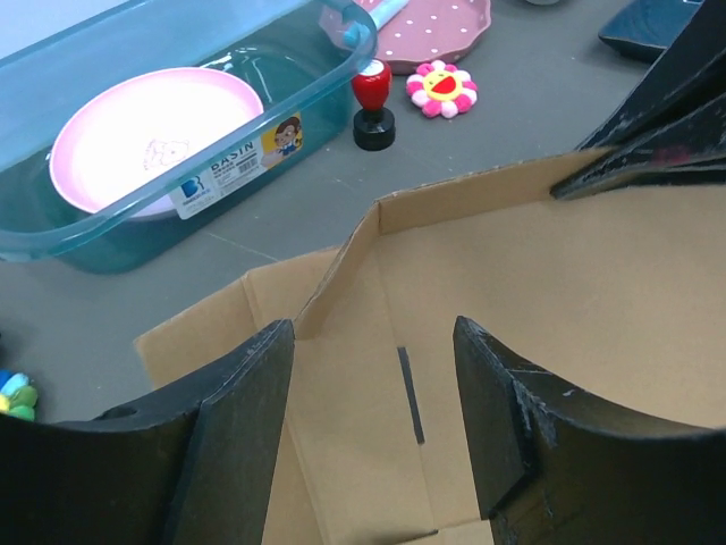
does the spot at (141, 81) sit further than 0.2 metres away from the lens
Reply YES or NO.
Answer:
YES
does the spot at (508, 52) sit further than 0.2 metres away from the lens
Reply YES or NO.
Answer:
YES
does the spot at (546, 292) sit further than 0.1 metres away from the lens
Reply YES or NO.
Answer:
YES
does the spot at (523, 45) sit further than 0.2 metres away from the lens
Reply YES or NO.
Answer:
YES
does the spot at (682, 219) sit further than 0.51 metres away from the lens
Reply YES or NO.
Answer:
NO
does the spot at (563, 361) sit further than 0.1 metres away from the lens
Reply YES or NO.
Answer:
YES
